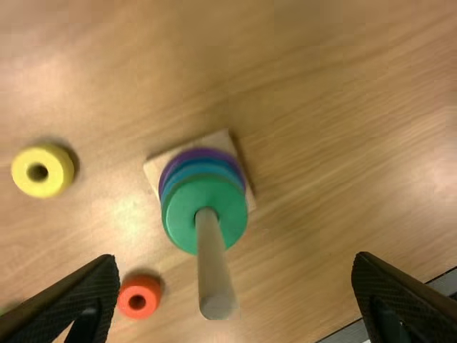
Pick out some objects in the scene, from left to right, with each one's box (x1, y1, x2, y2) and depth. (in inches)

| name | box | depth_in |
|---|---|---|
| yellow ring | [11, 144, 74, 198] | 10.1 |
| red ring | [117, 276, 161, 319] | 11.4 |
| wooden ring stacking toy | [158, 148, 248, 319] | 7.1 |
| purple ring | [159, 148, 246, 194] | 9.3 |
| blue ring | [159, 158, 246, 199] | 8.6 |
| blue ring | [161, 161, 245, 206] | 8.0 |
| green ring | [162, 175, 248, 254] | 7.1 |

